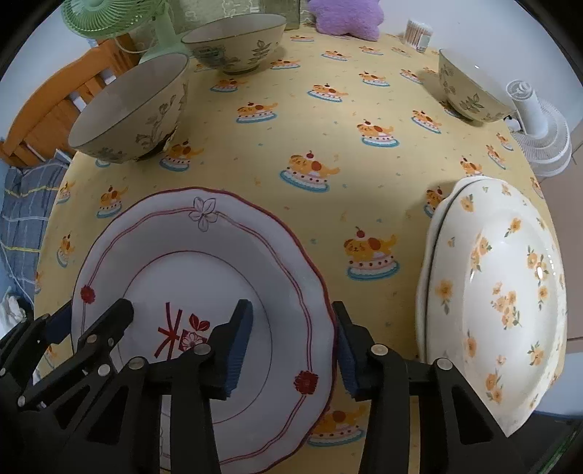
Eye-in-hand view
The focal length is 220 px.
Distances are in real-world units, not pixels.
A straight line from the spot at (208, 357) to the spot at (196, 319) would be 61 mm long.
The distance of the spot at (184, 224) from the spot at (274, 318) is about 76 mm.
The spot at (273, 295) sits 115 mm from the camera.
In the depth comparison of the spot at (274, 318) and the spot at (208, 357), the closer one is the spot at (208, 357).
As the crow flies, the spot at (273, 295) to the spot at (291, 224) is 54 mm.
The z-distance from the camera to the spot at (196, 319) is 124 mm.
The range from the camera to the spot at (291, 224) is 150 mm.
